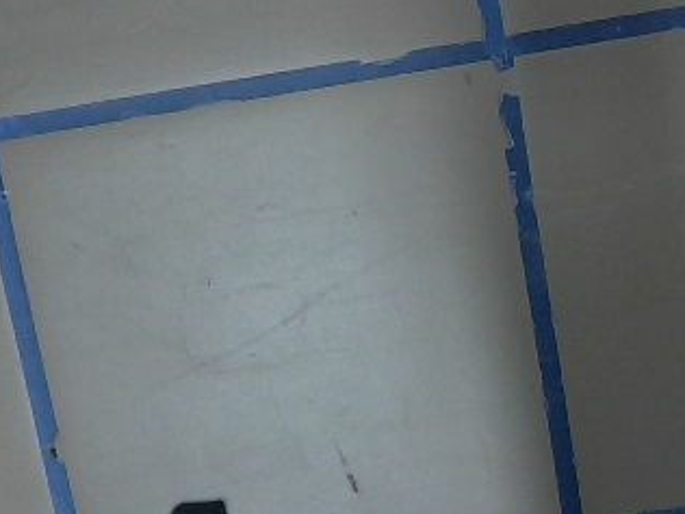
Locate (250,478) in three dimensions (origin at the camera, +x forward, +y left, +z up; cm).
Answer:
(50.4, 4.3, -10.5)

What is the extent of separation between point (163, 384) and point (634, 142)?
249 millimetres

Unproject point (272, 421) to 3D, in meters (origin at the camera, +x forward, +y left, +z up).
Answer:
(0.496, 0.033, -0.078)

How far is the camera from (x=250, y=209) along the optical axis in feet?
1.55

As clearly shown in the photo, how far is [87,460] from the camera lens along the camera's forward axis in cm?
50.8

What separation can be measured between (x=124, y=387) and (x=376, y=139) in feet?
0.55

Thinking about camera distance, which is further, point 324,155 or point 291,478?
point 291,478

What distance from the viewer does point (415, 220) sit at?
468 mm

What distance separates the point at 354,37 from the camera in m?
0.45

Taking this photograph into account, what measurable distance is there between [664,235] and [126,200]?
250 mm

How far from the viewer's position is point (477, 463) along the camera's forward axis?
49.3 cm

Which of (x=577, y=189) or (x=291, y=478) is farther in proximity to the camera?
(x=291, y=478)

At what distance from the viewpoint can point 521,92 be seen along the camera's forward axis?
0.45 meters

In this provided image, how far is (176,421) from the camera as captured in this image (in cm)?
50.0

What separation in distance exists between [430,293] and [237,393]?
104 mm

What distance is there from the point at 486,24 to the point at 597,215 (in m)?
0.10

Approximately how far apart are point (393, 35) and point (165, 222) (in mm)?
136

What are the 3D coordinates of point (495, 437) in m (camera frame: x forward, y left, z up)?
(0.489, -0.074, -0.086)

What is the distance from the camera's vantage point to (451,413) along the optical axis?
0.49 meters

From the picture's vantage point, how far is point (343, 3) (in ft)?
1.47
